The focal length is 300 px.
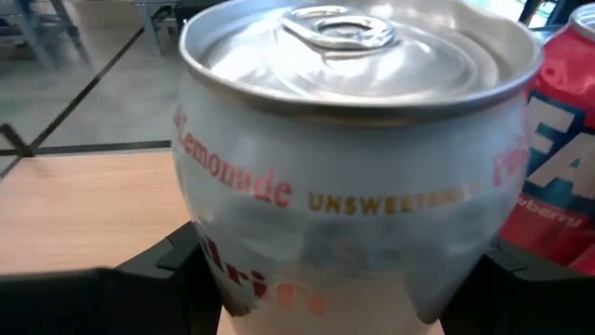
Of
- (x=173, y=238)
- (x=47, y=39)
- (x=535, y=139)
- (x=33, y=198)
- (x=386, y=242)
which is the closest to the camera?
(x=386, y=242)

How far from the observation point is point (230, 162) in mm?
57

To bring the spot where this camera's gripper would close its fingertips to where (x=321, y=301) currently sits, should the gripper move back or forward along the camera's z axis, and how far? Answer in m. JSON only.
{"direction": "back", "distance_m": 0.050}

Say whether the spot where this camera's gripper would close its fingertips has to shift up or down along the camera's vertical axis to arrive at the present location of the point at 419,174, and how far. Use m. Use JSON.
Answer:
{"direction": "up", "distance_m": 0.017}

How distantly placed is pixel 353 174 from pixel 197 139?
1.25 inches

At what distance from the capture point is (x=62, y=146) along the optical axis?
1743mm

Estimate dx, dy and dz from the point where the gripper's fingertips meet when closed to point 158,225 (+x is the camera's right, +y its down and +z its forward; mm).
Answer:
(-99, 20, 85)

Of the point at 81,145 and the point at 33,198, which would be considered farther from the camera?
the point at 81,145

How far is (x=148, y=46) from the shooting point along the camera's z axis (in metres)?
2.769

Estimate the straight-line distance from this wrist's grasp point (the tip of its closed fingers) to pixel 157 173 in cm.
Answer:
16.8

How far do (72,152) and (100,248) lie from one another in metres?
1.915

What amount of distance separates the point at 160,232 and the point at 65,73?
284.1cm

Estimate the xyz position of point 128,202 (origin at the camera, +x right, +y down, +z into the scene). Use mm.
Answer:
(-116, 26, 209)

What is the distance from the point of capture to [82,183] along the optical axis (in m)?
0.223

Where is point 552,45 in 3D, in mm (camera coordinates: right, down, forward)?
(92, -43, 108)

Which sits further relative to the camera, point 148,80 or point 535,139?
point 148,80

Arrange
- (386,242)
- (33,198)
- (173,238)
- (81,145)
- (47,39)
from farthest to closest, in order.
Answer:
(47,39)
(81,145)
(33,198)
(173,238)
(386,242)

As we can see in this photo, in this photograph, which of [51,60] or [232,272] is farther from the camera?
[51,60]

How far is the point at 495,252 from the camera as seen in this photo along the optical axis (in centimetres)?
7.0

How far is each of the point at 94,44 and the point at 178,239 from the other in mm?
3400

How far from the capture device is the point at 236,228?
5.7cm

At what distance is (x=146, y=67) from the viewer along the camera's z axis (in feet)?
8.088

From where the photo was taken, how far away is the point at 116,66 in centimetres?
247.3

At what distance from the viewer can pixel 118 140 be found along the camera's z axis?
1.778 metres

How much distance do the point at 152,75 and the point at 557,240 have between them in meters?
2.656

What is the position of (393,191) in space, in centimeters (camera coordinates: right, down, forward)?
(1.7, 0.4, 5.2)

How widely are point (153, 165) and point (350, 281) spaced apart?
0.722 feet
